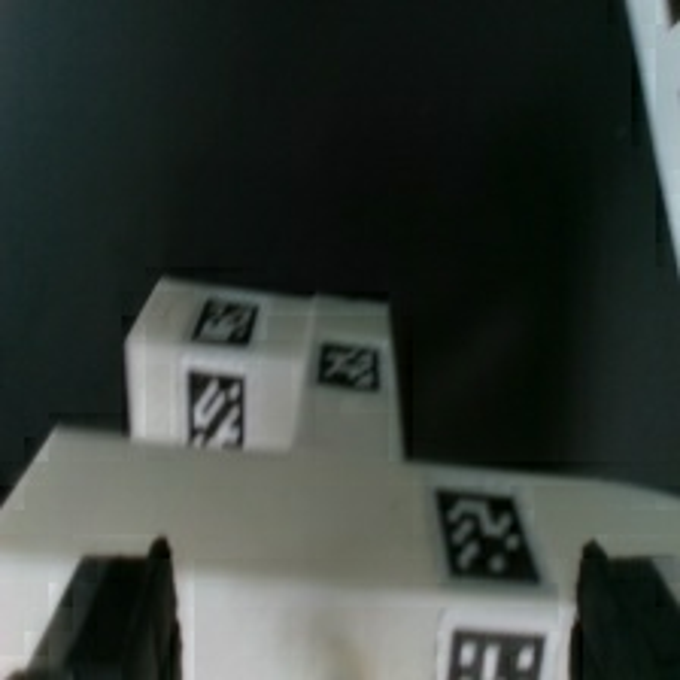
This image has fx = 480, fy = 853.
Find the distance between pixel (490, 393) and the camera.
7.9 in
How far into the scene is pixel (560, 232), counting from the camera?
7.3 in
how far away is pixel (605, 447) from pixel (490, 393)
2.0 in
